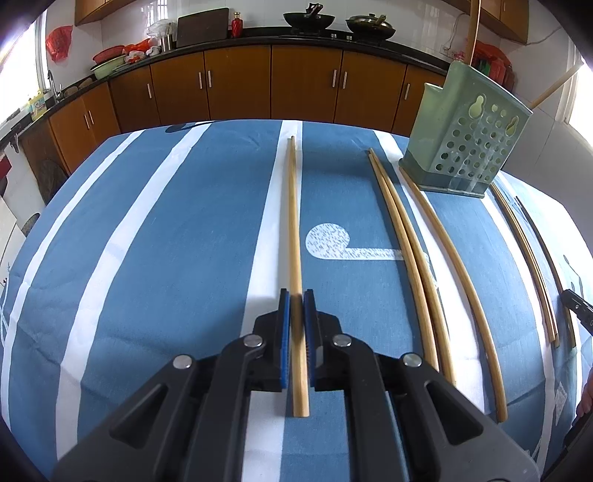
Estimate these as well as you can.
Which is nearer to the camera, would you say: pixel (235, 98) or the green perforated plastic utensil holder at (467, 137)?

Closer: the green perforated plastic utensil holder at (467, 137)

Figure out whether pixel (358, 171) or the blue-and-white striped cloth at (148, 241) is nearer the camera.

The blue-and-white striped cloth at (148, 241) is in front.

How far away does pixel (345, 349) sit from the point where this was shot?

It's roughly 6.9 cm from the lens.

How far does the camera sit from pixel (341, 174)?

The depth is 21.4 cm.

